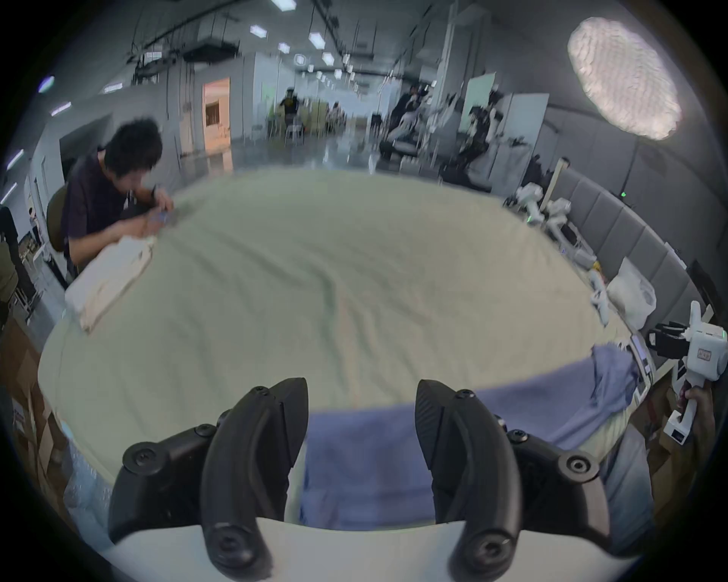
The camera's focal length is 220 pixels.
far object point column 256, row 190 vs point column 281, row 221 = point column 256, row 190
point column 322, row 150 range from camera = 3.788m
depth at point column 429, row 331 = 0.296m
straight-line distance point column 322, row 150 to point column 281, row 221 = 4.370m
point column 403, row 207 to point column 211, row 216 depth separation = 0.138m
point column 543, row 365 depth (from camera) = 0.265m
